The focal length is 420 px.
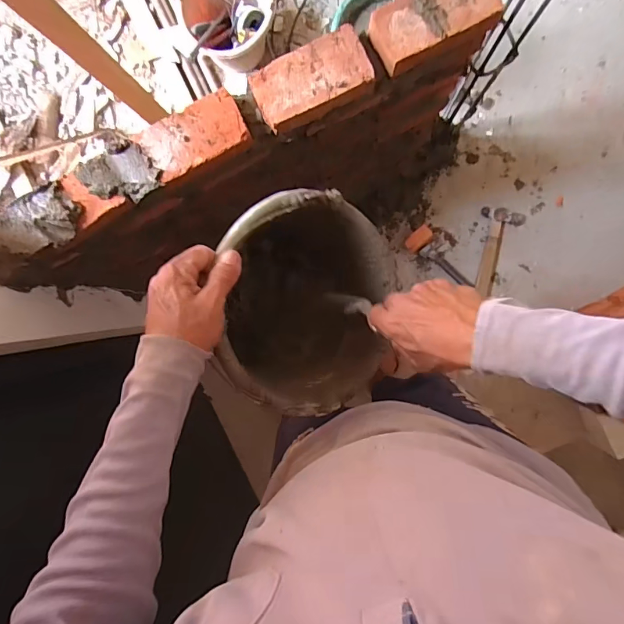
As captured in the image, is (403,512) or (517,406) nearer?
(403,512)

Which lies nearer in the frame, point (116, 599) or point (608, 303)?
point (116, 599)

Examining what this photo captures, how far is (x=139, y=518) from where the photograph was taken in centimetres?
31.3

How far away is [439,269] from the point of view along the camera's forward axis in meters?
1.19

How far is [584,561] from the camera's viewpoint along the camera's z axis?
185 millimetres

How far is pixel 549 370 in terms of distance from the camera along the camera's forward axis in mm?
305

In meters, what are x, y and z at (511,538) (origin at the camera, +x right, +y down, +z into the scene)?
(0.096, 0.109, 0.203)

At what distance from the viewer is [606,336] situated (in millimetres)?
292

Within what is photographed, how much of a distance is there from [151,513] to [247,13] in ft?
3.89

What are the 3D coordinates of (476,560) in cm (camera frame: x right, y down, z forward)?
(7.6, 11.6, 19.5)

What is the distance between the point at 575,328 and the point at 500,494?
0.14 metres

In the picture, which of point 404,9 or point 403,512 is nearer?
point 403,512

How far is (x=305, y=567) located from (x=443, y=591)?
0.08 m

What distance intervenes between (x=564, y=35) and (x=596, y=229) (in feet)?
1.70

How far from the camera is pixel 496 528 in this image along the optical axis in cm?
21.1

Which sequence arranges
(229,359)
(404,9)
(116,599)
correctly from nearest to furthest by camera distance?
(116,599), (229,359), (404,9)

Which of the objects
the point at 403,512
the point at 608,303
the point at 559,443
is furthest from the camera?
the point at 559,443

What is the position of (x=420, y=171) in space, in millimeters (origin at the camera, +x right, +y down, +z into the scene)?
(301, -391, 1166)

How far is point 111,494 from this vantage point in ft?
1.00

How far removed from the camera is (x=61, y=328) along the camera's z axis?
0.70 metres

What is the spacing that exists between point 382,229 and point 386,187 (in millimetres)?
117

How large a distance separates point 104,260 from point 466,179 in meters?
0.96

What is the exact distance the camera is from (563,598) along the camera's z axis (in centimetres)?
16.5
